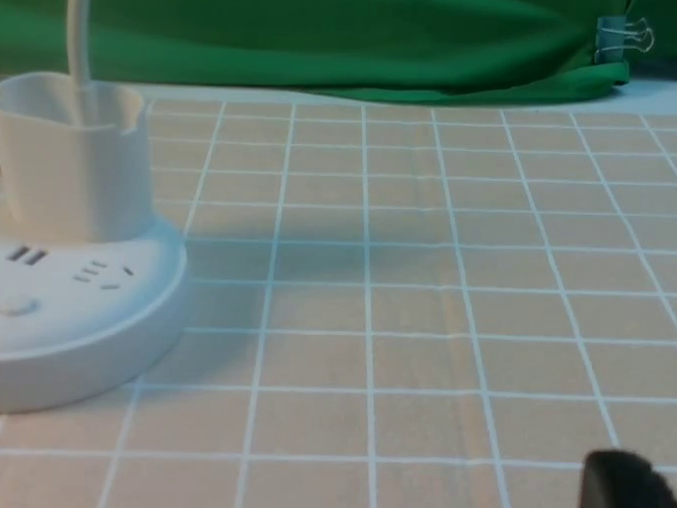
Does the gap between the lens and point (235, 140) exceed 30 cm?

yes

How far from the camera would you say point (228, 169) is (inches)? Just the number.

21.2

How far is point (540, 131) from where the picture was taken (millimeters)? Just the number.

604

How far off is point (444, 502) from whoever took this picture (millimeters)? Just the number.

324

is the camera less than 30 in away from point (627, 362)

yes

